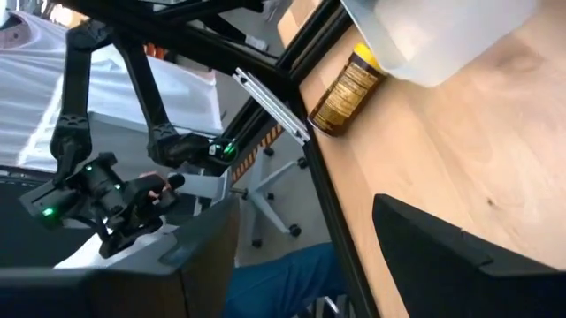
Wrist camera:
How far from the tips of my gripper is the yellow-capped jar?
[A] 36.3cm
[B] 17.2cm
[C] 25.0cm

[C] 25.0cm

